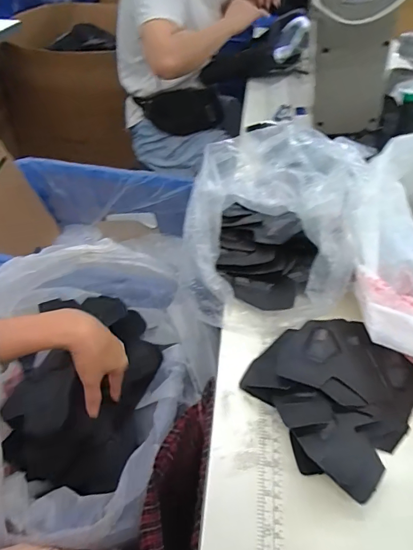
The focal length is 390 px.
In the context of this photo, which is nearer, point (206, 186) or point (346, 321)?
point (346, 321)

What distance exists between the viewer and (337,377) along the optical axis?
0.425 metres

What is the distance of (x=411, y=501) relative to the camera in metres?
0.374

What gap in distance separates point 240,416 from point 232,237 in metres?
0.259

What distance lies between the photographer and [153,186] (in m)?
1.134

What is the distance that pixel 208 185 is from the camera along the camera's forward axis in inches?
21.87

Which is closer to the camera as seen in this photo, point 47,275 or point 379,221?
point 379,221

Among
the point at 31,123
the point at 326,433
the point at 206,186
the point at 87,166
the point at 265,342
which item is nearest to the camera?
the point at 326,433

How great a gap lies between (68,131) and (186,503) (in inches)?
72.77

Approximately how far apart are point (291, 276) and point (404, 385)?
18.2 centimetres

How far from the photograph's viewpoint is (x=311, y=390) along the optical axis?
1.365 ft

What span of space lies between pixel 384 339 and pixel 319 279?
0.103 meters

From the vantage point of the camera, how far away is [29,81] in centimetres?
166.8

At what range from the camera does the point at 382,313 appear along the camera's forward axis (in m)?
0.435

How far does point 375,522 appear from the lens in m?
0.364

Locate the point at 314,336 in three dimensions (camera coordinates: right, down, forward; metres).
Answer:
(0.124, 0.069, 0.458)

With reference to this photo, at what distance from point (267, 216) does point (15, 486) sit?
0.508 meters

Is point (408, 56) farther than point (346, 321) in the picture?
Yes

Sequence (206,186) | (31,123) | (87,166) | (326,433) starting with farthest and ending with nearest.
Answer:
1. (31,123)
2. (87,166)
3. (206,186)
4. (326,433)

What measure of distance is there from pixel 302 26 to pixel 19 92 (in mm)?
1263

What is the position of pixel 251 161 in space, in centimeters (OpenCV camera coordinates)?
(6.5, -16.7, 56.9)

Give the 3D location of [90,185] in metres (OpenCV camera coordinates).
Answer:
(-0.350, -0.273, 1.170)

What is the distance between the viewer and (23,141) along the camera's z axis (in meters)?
1.934
